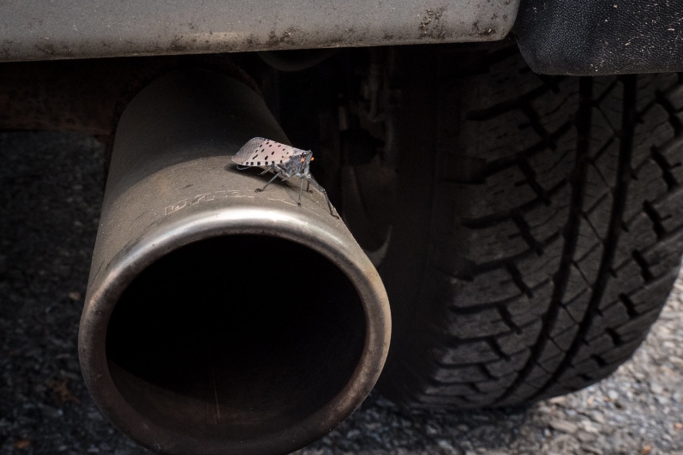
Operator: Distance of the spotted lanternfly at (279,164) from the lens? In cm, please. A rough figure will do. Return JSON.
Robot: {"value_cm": 35}
